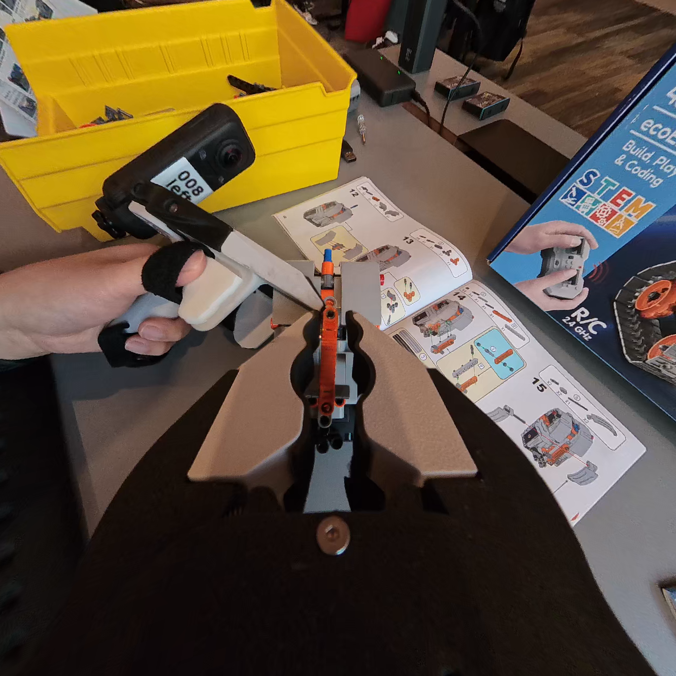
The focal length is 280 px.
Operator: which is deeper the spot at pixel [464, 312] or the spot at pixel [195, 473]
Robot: The spot at pixel [464, 312]
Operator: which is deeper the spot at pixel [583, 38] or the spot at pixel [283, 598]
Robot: The spot at pixel [583, 38]
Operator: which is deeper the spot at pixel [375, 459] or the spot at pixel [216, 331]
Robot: The spot at pixel [216, 331]
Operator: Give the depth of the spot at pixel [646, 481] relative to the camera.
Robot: 20.3cm
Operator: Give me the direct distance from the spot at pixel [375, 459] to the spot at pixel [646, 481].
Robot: 26.0cm
